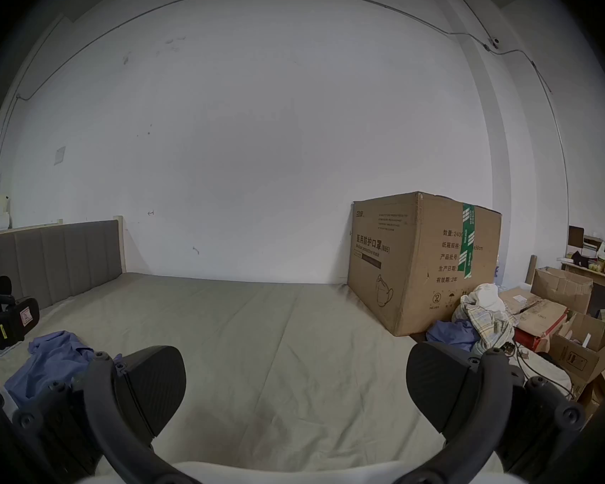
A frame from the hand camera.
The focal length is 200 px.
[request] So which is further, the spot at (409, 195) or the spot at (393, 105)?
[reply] the spot at (393, 105)
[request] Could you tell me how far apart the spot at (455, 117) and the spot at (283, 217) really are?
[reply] 64.8 in
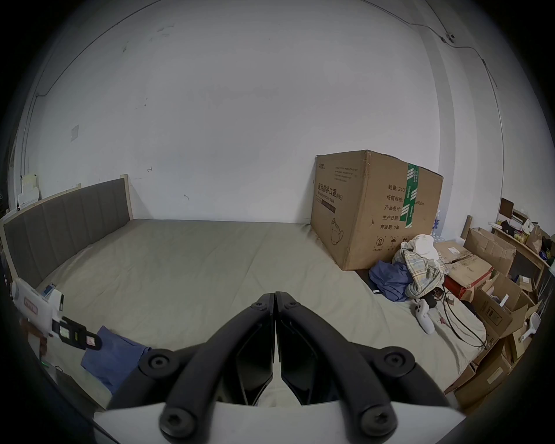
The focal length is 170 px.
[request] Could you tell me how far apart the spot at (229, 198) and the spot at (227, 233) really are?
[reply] 11.6 in
